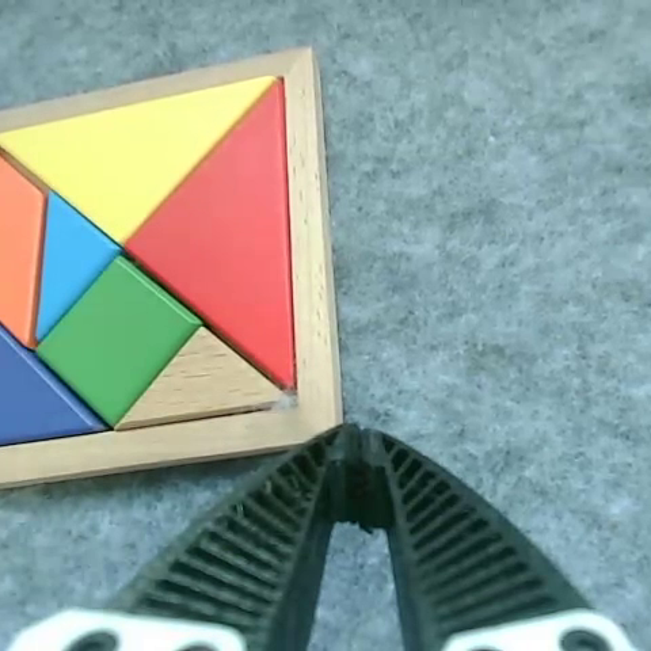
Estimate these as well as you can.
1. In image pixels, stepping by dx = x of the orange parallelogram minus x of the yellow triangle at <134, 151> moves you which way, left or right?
left
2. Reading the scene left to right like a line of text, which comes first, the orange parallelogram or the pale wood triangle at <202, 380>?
the orange parallelogram
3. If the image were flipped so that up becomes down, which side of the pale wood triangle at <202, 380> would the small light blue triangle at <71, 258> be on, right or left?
left
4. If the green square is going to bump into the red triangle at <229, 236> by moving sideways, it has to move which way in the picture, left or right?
right
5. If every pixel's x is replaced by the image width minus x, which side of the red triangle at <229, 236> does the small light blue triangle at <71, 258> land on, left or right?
right
